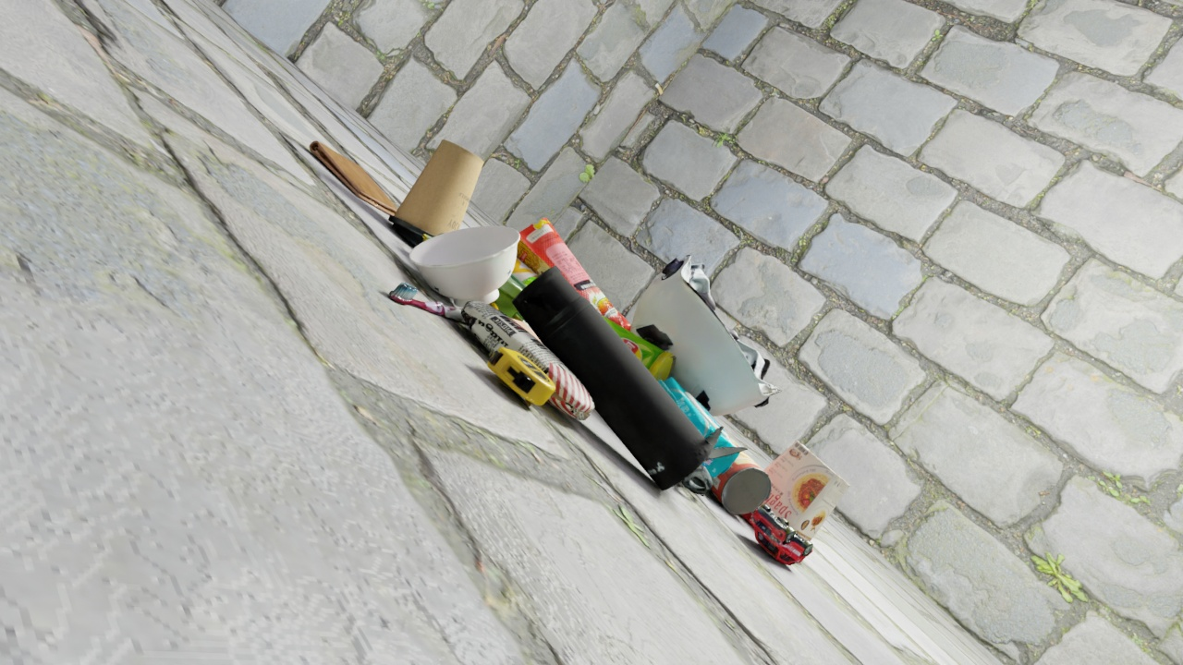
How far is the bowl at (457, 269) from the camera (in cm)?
90.8
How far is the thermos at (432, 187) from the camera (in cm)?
109.5
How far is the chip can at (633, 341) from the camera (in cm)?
106.2
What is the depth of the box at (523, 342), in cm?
81.4
